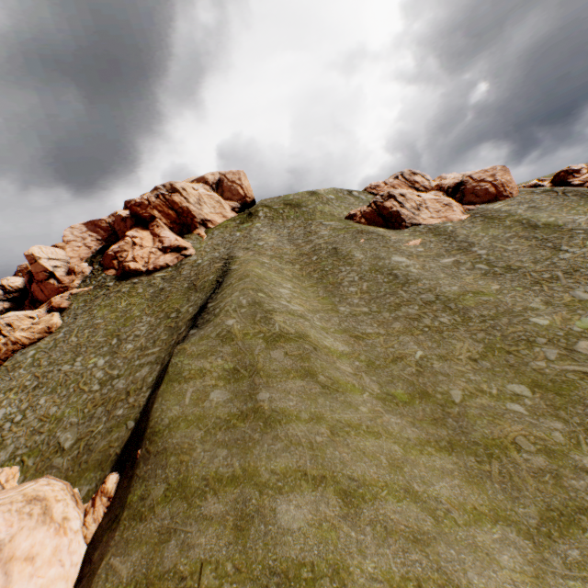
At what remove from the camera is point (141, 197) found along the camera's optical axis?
5384 centimetres

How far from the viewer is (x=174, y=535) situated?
10.9m

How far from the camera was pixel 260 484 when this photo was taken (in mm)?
11820

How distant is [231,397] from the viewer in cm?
1675

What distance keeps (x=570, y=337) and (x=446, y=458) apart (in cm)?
1282

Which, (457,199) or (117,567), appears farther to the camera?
(457,199)

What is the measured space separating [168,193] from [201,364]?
46.7 metres

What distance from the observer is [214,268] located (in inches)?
1618

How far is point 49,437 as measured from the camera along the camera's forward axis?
24328 millimetres

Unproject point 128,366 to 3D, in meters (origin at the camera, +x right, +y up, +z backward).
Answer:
(-16.60, -7.22, -29.44)

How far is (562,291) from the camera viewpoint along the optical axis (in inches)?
907

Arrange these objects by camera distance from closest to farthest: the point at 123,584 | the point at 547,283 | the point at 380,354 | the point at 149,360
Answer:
the point at 123,584
the point at 380,354
the point at 547,283
the point at 149,360

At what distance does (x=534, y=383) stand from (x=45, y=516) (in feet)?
83.9

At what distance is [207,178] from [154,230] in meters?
17.5

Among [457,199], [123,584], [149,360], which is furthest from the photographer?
[457,199]

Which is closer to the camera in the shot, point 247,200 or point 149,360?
point 149,360

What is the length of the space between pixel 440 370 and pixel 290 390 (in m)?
9.92

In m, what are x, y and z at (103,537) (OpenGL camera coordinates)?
(-8.19, -10.48, -12.63)

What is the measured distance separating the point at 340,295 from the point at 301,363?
12282 millimetres

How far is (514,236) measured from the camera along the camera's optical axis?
1267 inches

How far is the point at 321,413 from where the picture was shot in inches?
600

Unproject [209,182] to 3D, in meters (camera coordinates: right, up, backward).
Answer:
(-18.01, 23.66, -62.31)

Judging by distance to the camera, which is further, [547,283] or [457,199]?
[457,199]
